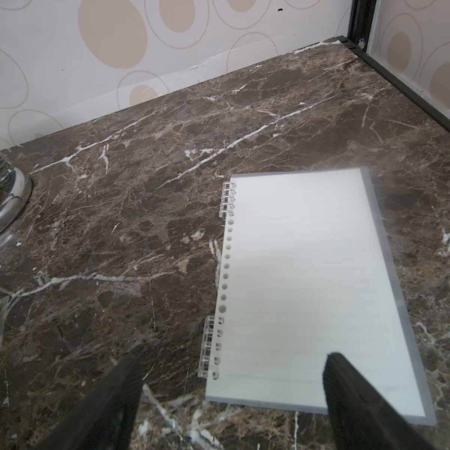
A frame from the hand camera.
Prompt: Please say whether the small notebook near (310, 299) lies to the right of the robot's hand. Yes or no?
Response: Yes

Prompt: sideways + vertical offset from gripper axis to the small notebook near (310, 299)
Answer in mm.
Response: The gripper should go 65 millimeters right and 61 millimeters down.

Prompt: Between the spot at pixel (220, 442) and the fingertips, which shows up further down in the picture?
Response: The spot at pixel (220, 442) is further down in the picture.

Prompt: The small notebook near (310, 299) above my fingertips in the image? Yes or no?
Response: Yes.

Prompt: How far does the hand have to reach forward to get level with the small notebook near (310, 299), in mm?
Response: About 102 millimeters, forward only.

